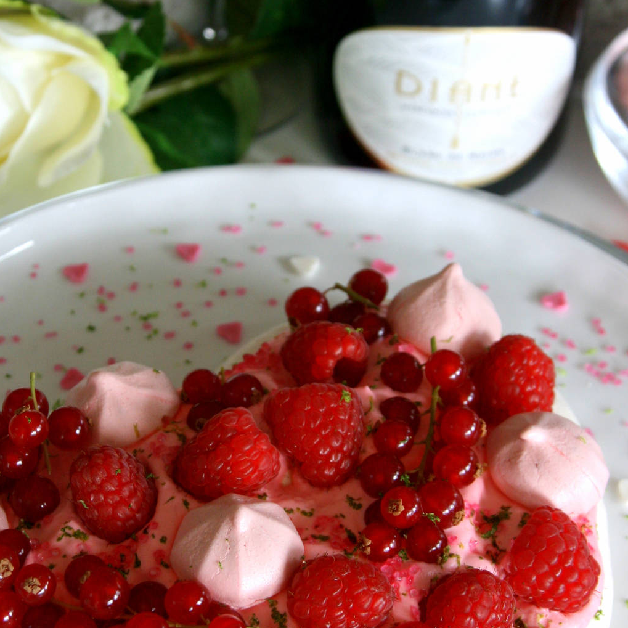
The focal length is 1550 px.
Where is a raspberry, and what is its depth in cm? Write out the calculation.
Pixel: (227, 458)
Opposite edges: (174, 477), (270, 442)
Size in pixels = sqrt((270 - 174)^2 + (477 - 442)^2) = 102 px
Actual size: about 2.5 cm
Distance from the camera = focal length * actual size / size in pixels = 1550 * 2.5 / 102 = 38.0 cm
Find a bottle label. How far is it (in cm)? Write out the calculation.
Pixel: (452, 97)
Opposite edges: (338, 100), (565, 95)
Size in pixels = sqrt((565 - 338)^2 + (100 - 95)^2) = 227 px
Actual size: about 7.5 cm
Distance from the camera = focal length * actual size / size in pixels = 1550 * 7.5 / 227 = 51.2 cm
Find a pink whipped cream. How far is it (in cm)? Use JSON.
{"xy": [319, 536], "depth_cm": 39.0}
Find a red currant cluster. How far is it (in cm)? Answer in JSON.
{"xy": [116, 615], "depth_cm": 36.9}
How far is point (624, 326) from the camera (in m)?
0.46
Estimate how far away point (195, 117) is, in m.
0.55
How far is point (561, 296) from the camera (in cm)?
46.8
